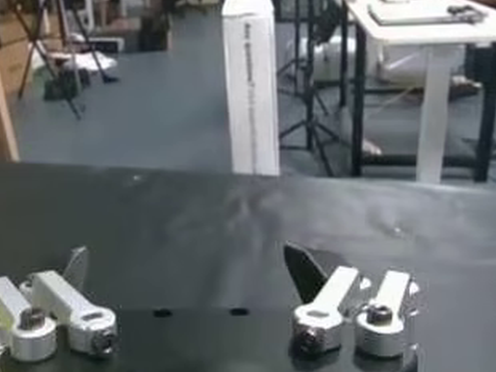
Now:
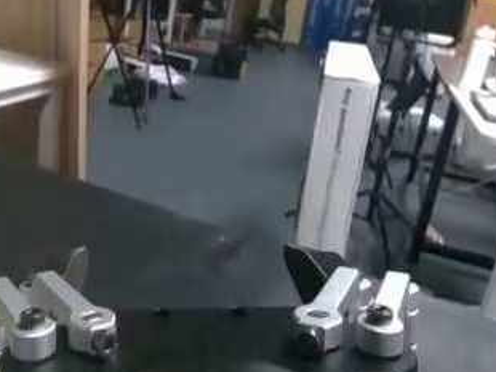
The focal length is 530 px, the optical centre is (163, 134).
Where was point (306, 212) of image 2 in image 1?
[236, 148]
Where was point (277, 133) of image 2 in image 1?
[213, 91]
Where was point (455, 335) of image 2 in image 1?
[340, 201]
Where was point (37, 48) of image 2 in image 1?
out of view
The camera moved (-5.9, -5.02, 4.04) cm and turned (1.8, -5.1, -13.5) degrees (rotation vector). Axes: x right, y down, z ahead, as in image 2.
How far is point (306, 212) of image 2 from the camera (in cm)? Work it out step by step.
In image 1: (236, 148)
Lens distortion: small
Corrected for the turn = (236, 148) rotated by (-1.8, 5.1, 13.5) degrees = (277, 187)
Shift in x = 277 − 306 = -29 px
Pixels from centre = 277 − 163 = 114 px
Depth = (focal length × move right − pixels from centre × move ahead) / shift = (530 × (-5.9) − 114 × 4.04) / (-29) = (-3127 − 460.56) / (-29) = -3587.56 / (-29) = 123.7 cm
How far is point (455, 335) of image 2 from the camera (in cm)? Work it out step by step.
In image 1: (340, 201)
Lens distortion: small
Corrected for the turn = (340, 201) rotated by (-1.8, 5.1, 13.5) degrees = (371, 267)
Shift in x = 371 − 455 = -84 px
Pixels from centre = 371 − 163 = 208 px
Depth = (focal length × move right − pixels from centre × move ahead) / shift = (530 × (-5.9) − 208 × 4.04) / (-84) = (-3127 − 840.32) / (-84) = -3967.32 / (-84) = 47.2 cm
